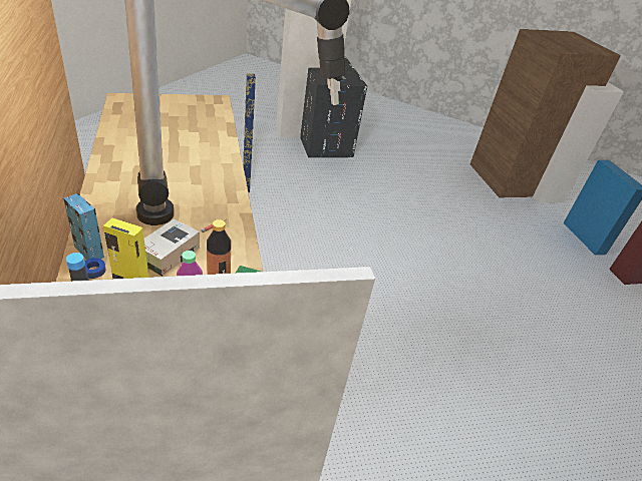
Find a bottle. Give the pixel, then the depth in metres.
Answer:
(219, 250), 1.215 metres

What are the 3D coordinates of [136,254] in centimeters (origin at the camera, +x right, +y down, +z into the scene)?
(-44.8, 3.3, 117.3)

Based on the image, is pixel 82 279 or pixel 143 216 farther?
pixel 143 216

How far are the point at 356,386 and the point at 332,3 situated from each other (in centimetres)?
144.8

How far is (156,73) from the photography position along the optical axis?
122.2cm

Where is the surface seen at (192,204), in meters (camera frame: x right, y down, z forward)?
(-0.416, -0.115, 1.565)

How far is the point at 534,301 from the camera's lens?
2611mm

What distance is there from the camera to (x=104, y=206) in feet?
4.912

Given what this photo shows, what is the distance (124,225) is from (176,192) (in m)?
0.462

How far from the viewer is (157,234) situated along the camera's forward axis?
4.371 feet

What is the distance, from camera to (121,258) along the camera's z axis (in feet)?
3.931

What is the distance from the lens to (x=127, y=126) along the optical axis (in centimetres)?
191.4

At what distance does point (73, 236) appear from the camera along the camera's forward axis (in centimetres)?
130.5

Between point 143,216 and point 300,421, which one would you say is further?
point 143,216

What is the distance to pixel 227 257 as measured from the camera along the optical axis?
124.4cm

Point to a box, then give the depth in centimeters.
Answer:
(170, 246), 130.4 centimeters

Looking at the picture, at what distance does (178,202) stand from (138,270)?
0.408 metres

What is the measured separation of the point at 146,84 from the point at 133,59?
6.5cm
